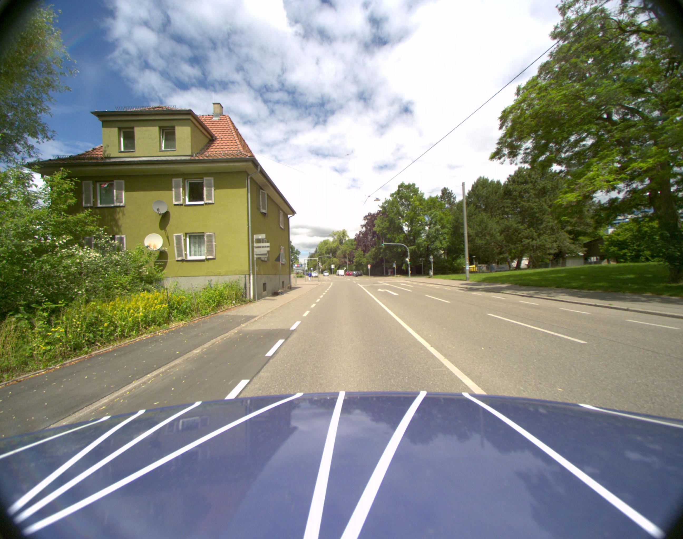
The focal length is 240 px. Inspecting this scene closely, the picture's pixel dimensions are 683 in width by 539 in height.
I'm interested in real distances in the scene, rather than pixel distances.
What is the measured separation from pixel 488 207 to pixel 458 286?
28042 millimetres

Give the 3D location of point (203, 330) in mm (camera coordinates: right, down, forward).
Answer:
(-4086, 1697, 7020)

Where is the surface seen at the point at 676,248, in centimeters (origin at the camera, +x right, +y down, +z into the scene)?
(1474, -107, 1061)

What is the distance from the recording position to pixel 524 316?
798 cm

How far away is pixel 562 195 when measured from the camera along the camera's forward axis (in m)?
12.2

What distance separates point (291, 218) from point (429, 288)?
13181 millimetres

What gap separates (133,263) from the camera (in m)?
8.50

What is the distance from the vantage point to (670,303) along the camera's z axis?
8718mm

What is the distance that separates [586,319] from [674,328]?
159cm

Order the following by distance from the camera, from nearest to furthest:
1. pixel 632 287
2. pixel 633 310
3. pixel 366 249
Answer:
pixel 633 310
pixel 632 287
pixel 366 249

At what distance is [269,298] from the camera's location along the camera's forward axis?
48.8ft

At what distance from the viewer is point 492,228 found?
3583 cm

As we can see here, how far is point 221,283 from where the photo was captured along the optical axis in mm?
11758

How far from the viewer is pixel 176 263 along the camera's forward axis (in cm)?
1178

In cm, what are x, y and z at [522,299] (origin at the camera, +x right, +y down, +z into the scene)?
(891, 137, 1188)

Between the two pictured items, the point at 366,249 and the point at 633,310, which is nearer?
the point at 633,310

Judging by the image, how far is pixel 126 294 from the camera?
7921 millimetres

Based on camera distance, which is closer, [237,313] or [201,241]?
[237,313]

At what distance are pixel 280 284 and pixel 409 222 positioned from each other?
37279mm

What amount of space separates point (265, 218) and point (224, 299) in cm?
632

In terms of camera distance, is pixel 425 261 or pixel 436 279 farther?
pixel 425 261

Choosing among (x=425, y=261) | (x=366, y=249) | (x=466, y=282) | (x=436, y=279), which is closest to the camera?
(x=466, y=282)

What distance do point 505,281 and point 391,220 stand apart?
96.1 feet
